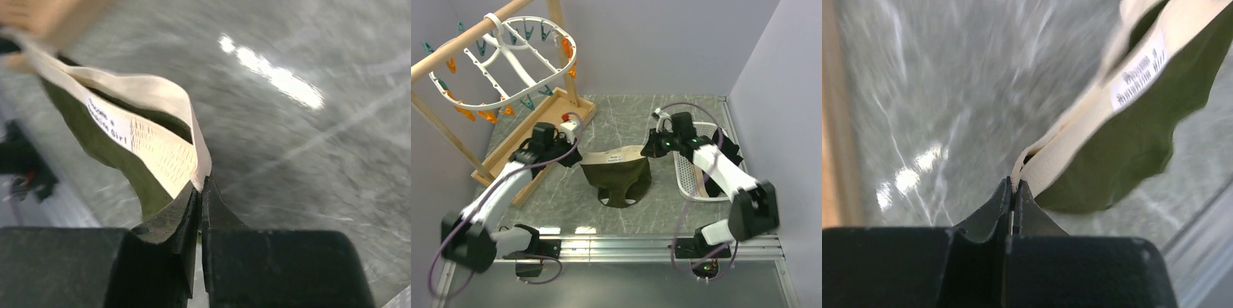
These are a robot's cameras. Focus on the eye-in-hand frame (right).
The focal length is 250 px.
What's the 3D distance pixel (1092, 80) to pixel (979, 10) in metres?
0.170 meters
What's the 3D distance pixel (923, 125) to pixel (1072, 84) in metres?
0.194 meters
What's the 3D distance pixel (1219, 175) to pixel (919, 211) in metres?
0.426 meters
Let me know the depth of pixel (923, 125). Use metres.
0.290 meters
